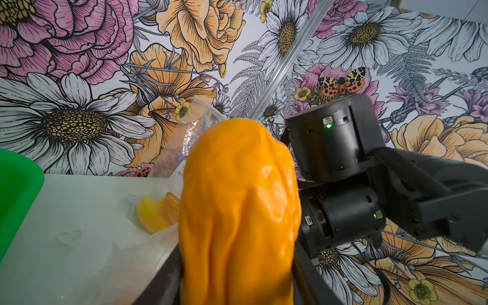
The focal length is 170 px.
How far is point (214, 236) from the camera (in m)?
0.070
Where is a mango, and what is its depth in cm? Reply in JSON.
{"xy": [238, 211], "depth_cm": 7.0}
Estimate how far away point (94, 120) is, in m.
0.394
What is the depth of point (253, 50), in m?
0.617
